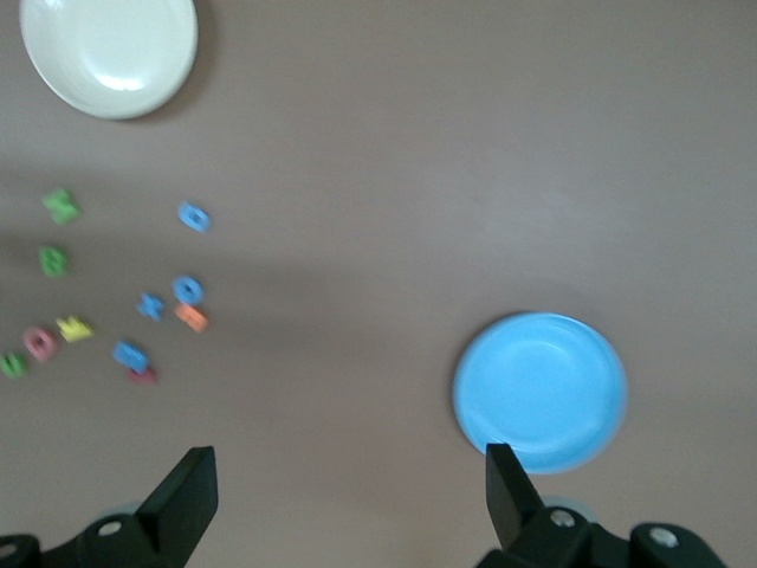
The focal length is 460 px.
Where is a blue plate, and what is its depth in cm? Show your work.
Position in the image: (539, 381)
Opposite edges: (461, 357), (620, 424)
Apparent size = sqrt((620 - 461)^2 + (424 - 357)^2) = 173 px
Real size ≈ 20.6 cm
Distance = focal length * real size / apparent size = 460 * 20.6 / 173 = 54.8 cm
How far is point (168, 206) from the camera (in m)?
0.56
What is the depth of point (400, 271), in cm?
55.8
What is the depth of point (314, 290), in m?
0.56
